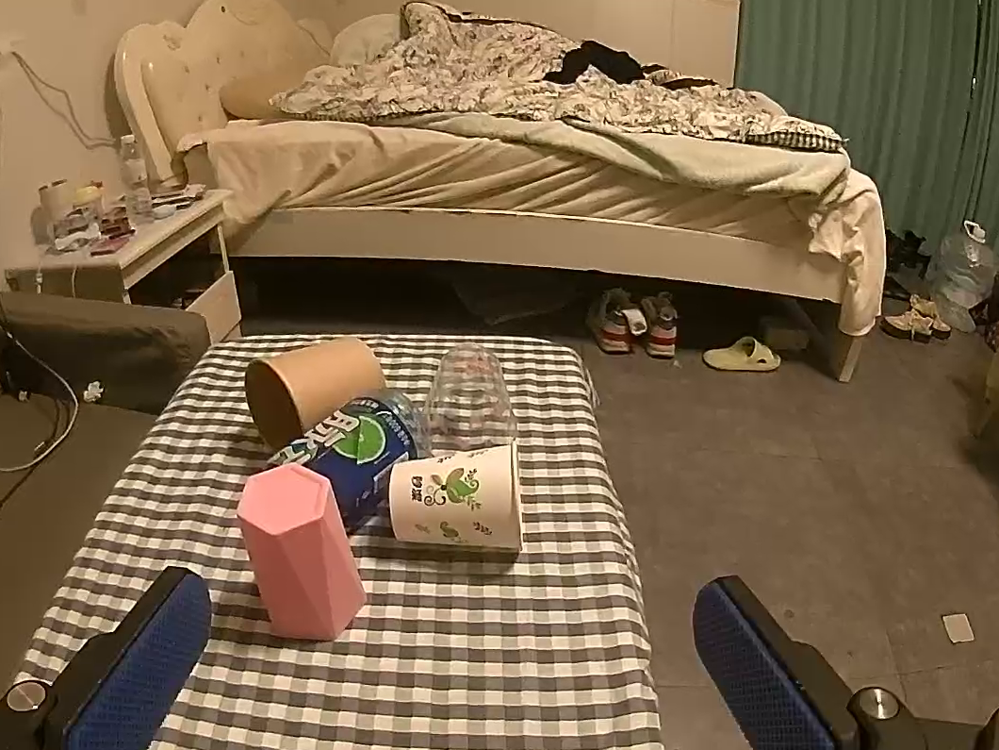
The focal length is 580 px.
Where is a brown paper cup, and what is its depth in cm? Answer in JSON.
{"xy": [295, 389], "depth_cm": 40.4}
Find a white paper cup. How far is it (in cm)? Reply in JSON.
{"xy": [463, 499], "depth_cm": 34.8}
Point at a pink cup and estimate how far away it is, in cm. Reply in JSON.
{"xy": [311, 589], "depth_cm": 29.8}
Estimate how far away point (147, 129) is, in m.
1.283
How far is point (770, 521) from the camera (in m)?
1.057
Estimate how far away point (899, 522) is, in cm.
102.3
